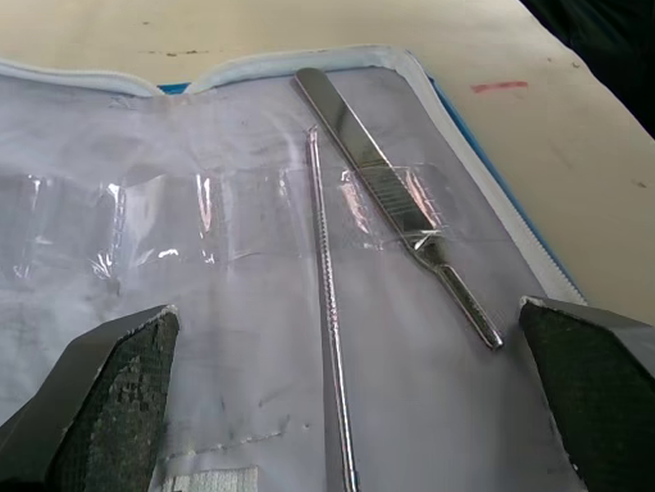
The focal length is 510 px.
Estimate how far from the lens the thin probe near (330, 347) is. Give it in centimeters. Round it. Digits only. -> 10
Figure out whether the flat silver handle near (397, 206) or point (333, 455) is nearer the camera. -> point (333, 455)
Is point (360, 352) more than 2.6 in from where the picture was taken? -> yep
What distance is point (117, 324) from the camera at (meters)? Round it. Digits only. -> 0.08
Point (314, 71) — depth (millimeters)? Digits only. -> 175
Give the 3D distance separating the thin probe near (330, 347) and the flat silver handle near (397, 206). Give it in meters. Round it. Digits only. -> 0.04
